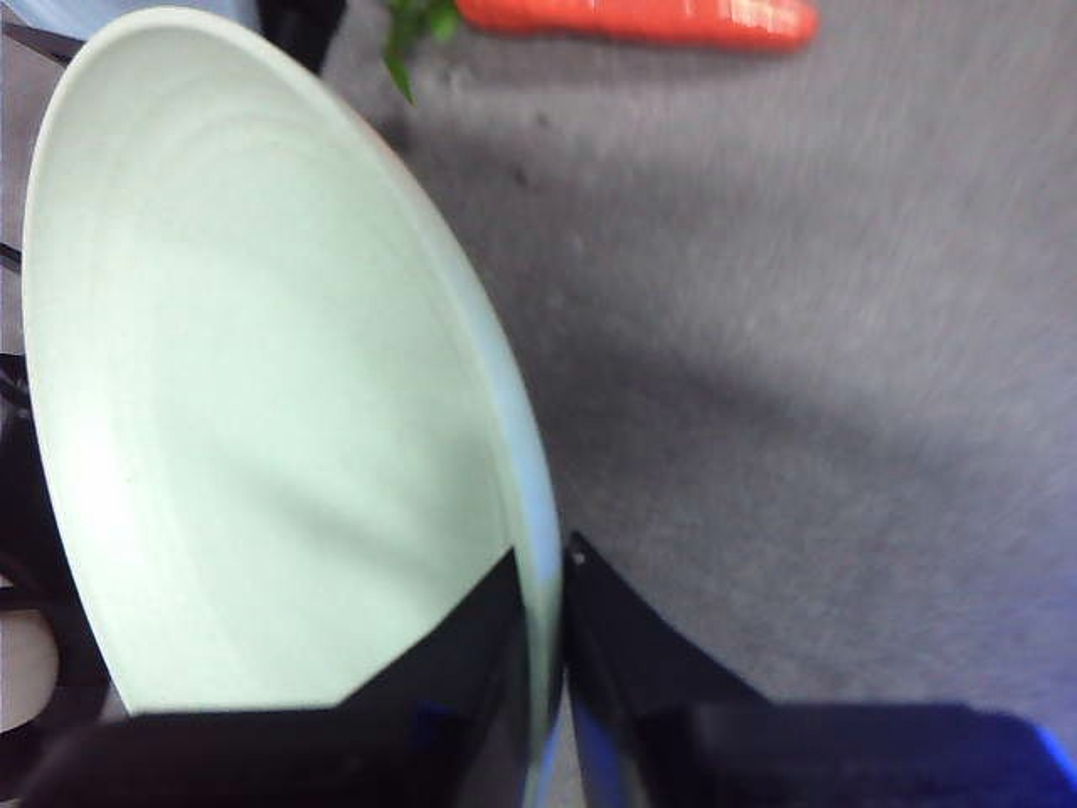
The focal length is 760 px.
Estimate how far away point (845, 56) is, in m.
0.263
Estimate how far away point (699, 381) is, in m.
0.272
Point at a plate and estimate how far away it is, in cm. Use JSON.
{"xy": [293, 450], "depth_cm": 18.5}
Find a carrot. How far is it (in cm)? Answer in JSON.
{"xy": [783, 26], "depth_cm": 26.4}
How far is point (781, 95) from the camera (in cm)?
27.1
